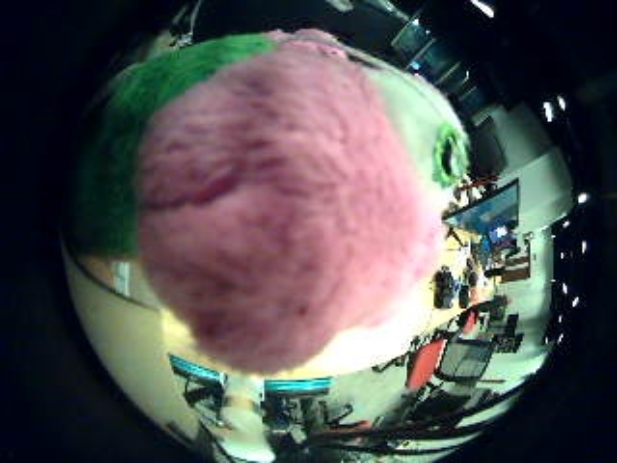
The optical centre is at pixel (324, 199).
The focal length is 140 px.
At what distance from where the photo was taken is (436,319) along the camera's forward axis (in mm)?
496

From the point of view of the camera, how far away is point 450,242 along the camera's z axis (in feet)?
2.268

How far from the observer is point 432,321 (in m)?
0.483

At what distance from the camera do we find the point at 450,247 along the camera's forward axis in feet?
2.216
